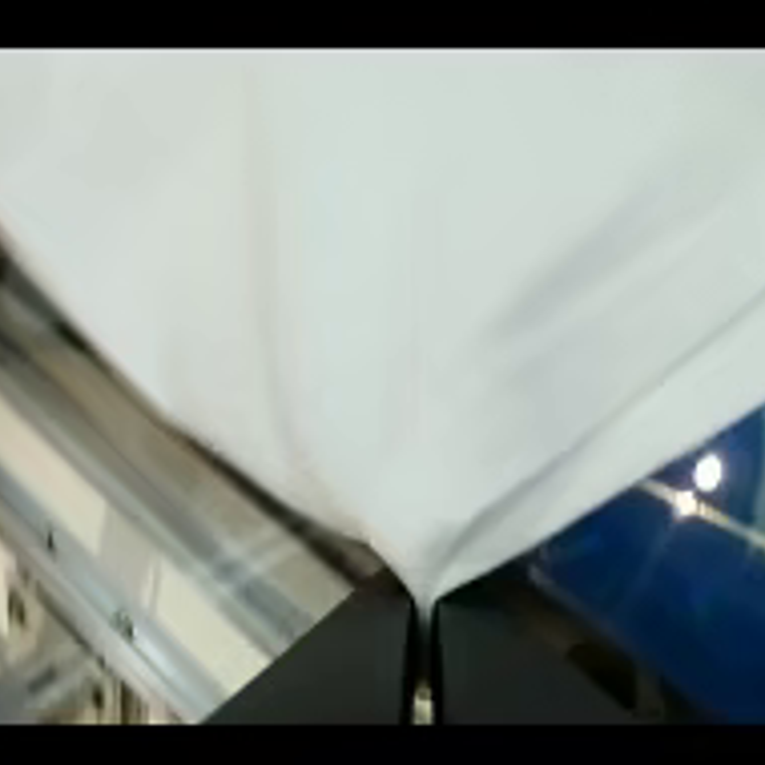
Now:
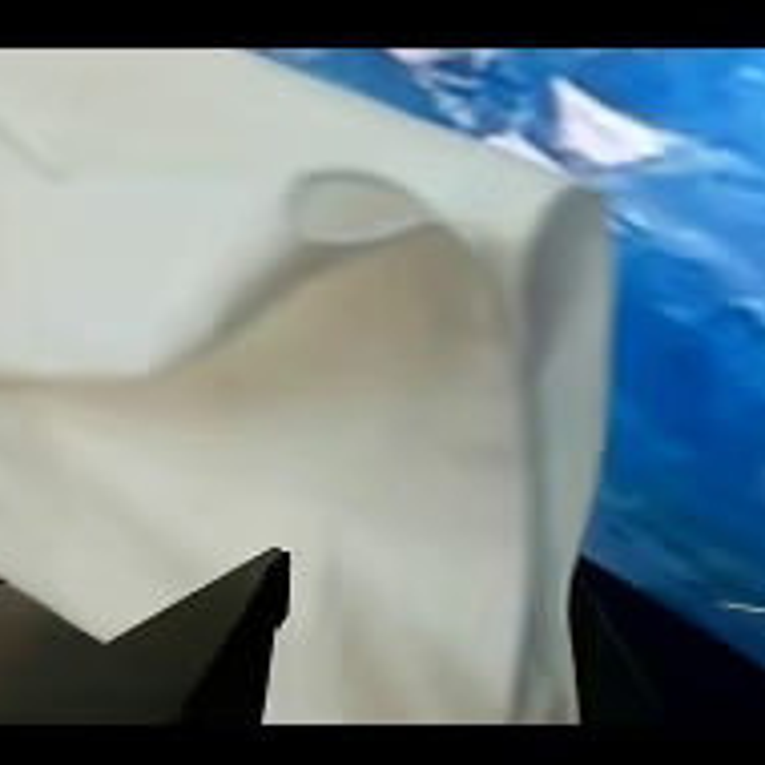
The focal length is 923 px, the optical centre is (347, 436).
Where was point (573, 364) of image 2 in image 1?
out of view
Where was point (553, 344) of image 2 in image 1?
out of view
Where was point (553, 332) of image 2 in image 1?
out of view
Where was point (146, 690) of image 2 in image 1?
on the gripper
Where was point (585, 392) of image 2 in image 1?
out of view
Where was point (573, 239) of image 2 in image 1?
out of view
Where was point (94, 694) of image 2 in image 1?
on the gripper
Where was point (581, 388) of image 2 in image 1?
out of view
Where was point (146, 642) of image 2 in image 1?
on the gripper
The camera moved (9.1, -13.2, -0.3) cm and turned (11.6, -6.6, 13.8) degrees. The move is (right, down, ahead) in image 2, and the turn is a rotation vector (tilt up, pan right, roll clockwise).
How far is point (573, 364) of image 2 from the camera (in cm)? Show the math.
Same point in image 1: out of view, so can't triangulate
Estimated depth: about 22.9 cm
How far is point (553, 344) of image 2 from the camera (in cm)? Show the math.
Same point in image 1: out of view, so can't triangulate
Estimated depth: about 23.1 cm
